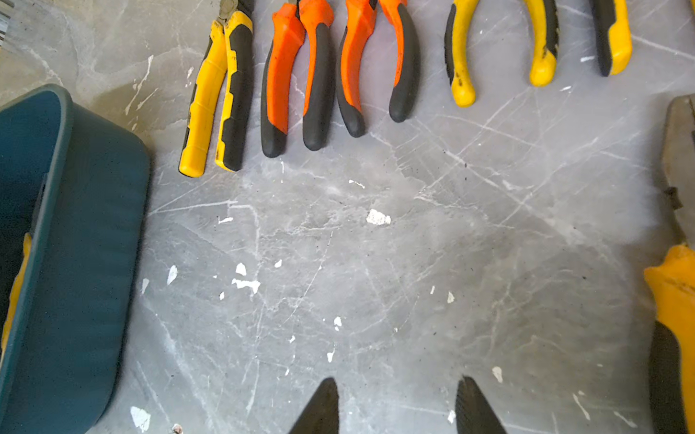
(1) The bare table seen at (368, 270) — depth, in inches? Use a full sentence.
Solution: The range from the camera to the bare table seen at (368, 270) is 7.1 in.
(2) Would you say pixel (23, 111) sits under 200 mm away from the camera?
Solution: nope
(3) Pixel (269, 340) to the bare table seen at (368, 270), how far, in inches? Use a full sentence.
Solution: The straight-line distance between pixel (269, 340) and the bare table seen at (368, 270) is 2.9 in.
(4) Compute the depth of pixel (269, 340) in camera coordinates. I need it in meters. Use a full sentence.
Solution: Seen from the camera, pixel (269, 340) lies at a depth of 0.204 m.
